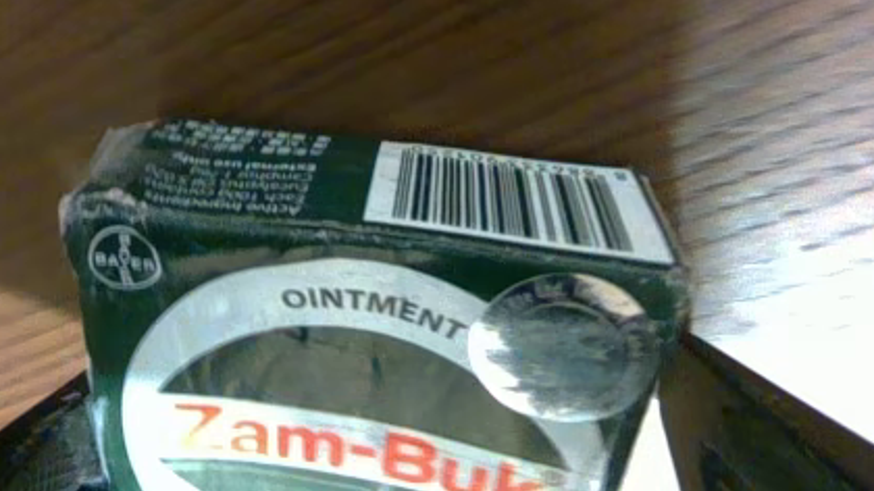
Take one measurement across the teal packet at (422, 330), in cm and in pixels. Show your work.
Real size ≈ 6.3 cm
Endpoints: (86, 330), (679, 330)
Size in pixels = 679 - 86 = 593 px
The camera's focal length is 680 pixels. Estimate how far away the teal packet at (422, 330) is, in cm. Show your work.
Distance from the camera = focal length × real size / size in pixels = 680 × 6.3 / 593 = 7.2 cm
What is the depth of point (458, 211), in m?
0.073
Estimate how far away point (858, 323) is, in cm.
9.0
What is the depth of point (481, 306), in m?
0.068
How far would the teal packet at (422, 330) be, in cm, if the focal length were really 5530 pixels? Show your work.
Distance from the camera = focal length × real size / size in pixels = 5530 × 6.3 / 593 = 58.8 cm
